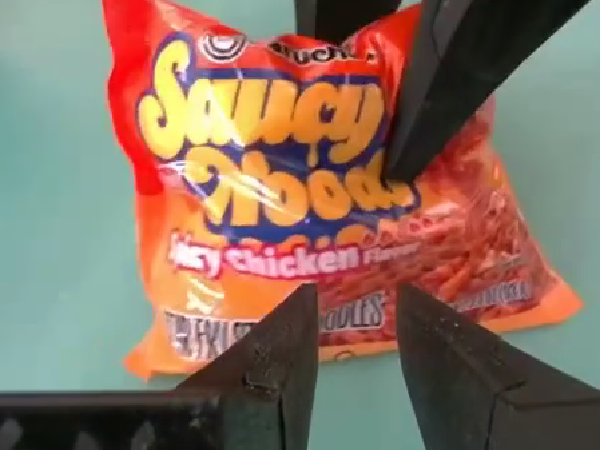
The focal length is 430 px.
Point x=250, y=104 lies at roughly 10.2 centimeters from the camera.
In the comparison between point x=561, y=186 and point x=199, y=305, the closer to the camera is point x=199, y=305.
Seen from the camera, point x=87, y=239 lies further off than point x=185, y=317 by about 4.5 centimeters.
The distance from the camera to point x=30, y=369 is 15.2 centimeters.
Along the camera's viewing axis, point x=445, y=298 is 12.9 centimeters out.
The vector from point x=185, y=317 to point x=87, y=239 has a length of 7.0 centimeters.
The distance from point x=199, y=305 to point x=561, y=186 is 14.8 centimeters.
